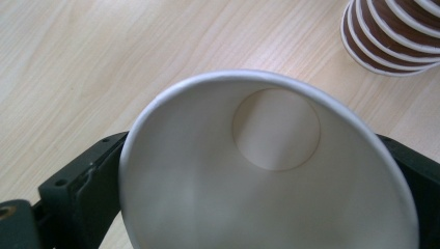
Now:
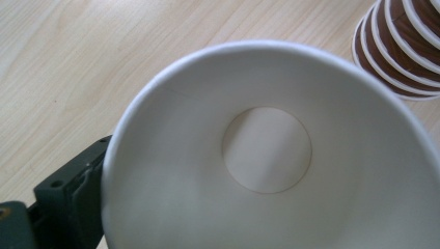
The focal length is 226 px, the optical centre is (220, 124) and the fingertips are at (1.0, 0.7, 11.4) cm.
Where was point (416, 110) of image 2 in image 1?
[398, 88]
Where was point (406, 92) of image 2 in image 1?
[389, 69]
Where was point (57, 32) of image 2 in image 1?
[70, 26]
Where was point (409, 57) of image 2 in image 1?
[388, 36]
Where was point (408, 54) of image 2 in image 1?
[387, 33]
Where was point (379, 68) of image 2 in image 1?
[363, 47]
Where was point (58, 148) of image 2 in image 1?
[77, 130]
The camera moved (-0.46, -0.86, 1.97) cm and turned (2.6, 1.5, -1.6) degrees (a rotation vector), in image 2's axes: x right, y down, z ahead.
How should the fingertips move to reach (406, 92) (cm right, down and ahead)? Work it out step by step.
Same point in image 1: (389, 69)
Lens distortion: small
With the camera's turn undone = (389, 69) rotated by (-2.6, -1.5, 1.6) degrees = (380, 85)
Parallax in x = 380 - 406 = -26 px
Pixels from centre = 380 - 220 = 160 px
Depth = (focal length * move right - pixels from centre * move ahead) / parallax = (226 * (-0.46) - 160 * 1.97) / (-26) = (-103.96 - 315.2) / (-26) = -419.16 / (-26) = 16.1 cm
Right of the camera ~ 13.4 cm
Down from the camera ~ -2.3 cm
From the fingertips = (right, down, depth) - fingertips = (13.4, -2.3, 16.1) - (1.0, 0.7, 11.4) = (12.4, -3.0, 4.7) cm
Would closing now pinch that exact spot? no
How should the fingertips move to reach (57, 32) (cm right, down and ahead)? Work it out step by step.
Same point in image 1: (70, 26)
Lens distortion: small
With the camera's turn undone = (70, 26) rotated by (-2.6, -1.5, 1.6) degrees = (67, 32)
Parallax in x = 67 - 57 = 10 px
Pixels from centre = 67 - 220 = -153 px
Depth = (focal length * move right - pixels from centre * move ahead) / parallax = (226 * (-0.46) - (-153) * 1.97) / 10 = (-103.96 - (-301.41)) / 10 = 197.45 / 10 = 19.7 cm
Right of the camera = (x - centre x) * depth / focal length = (57 - 220) * 19.7 / 226 = -14.2 cm
Down from the camera = (y - centre y) * depth / focal length = (32 - 124) * 19.7 / 226 = -8.0 cm
From the fingertips = (right, down, depth) - fingertips = (-14.2, -8.0, 19.7) - (1.0, 0.7, 11.4) = (-15.2, -8.7, 8.3) cm
Would closing now pinch that exact spot? no
